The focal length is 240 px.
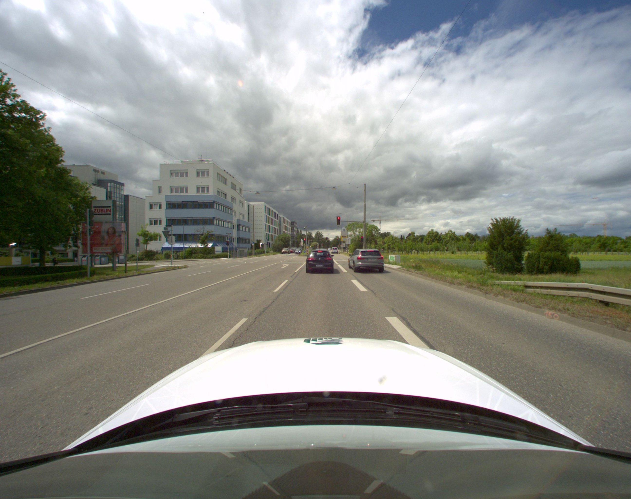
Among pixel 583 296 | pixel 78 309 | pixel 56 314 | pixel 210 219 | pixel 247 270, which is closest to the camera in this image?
pixel 583 296

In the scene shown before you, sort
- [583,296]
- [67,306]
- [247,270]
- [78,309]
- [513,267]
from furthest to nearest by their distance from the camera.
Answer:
[513,267] → [247,270] → [67,306] → [78,309] → [583,296]

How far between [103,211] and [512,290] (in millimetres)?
31124

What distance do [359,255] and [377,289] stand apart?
5.64 metres

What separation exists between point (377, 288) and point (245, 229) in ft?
226

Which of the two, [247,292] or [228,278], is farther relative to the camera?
[228,278]

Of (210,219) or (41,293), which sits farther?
(210,219)

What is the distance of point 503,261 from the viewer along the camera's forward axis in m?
19.7

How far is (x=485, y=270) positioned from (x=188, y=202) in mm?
56208

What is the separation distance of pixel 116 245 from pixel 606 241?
114 metres

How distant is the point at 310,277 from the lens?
40.7ft

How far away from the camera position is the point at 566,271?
19549 millimetres

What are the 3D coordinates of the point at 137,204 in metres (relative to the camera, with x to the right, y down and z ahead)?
(-53.54, -12.65, 69.47)

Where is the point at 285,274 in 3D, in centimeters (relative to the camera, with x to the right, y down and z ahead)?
(-202, 152, 1392)

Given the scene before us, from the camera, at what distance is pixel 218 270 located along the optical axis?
674 inches

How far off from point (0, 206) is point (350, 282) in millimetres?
21363

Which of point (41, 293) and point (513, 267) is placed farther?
point (513, 267)

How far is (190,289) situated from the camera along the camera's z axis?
915 cm

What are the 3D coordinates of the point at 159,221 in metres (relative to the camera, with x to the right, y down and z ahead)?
(-39.72, -6.59, 58.39)

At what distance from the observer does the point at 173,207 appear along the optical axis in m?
55.8

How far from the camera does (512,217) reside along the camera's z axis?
71.4 feet

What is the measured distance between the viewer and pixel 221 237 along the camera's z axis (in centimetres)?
5633

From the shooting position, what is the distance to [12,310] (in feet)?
21.4
